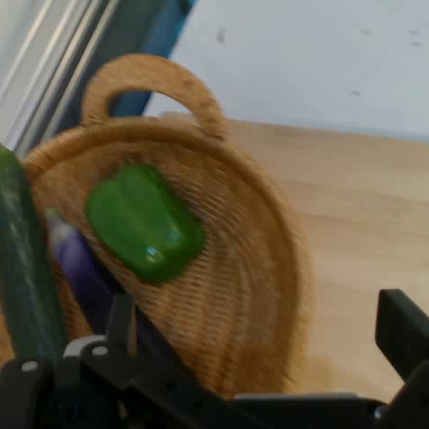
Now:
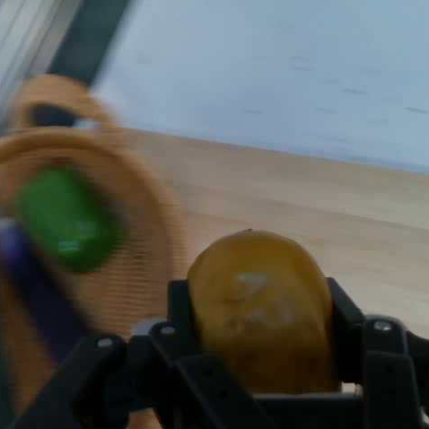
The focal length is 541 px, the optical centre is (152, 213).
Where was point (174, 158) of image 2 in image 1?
[260, 148]
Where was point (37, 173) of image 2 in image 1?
[108, 170]
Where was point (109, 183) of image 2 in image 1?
[194, 179]
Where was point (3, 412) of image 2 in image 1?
out of view
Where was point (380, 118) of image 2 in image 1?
out of view
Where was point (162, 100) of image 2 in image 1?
[239, 82]
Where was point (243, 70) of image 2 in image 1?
[335, 45]
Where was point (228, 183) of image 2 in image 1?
[329, 175]
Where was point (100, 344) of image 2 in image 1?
on the gripper
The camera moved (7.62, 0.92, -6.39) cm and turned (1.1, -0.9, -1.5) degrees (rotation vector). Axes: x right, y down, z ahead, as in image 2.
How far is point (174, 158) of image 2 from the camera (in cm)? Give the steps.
Match in image 1: (260, 148)
Lens distortion: small
With the camera's turn undone = (260, 148) rotated by (-1.1, 0.9, 1.5) degrees = (270, 161)
Disparity in x = 270 - 174 = 96 px
Pixels from centre = 270 - 152 = 118 px
Depth = (focal length × move right - pixels from centre × move ahead) / disparity = (541 × 7.62 - 118 × (-6.39)) / 96 = (4122.42 - (-754.02)) / 96 = 4876.44 / 96 = 50.8 cm
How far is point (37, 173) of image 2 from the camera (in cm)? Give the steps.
Match in image 1: (108, 170)
Lens distortion: small
With the camera's turn undone = (108, 170) rotated by (-1.1, 0.9, 1.5) degrees = (118, 179)
Disparity in x = 118 - 37 = 81 px
Pixels from centre = 118 - 152 = -34 px
Depth = (focal length × move right - pixels from centre × move ahead) / disparity = (541 × 7.62 - (-34) × (-6.39)) / 81 = (4122.42 - 217.26) / 81 = 3905.16 / 81 = 48.2 cm
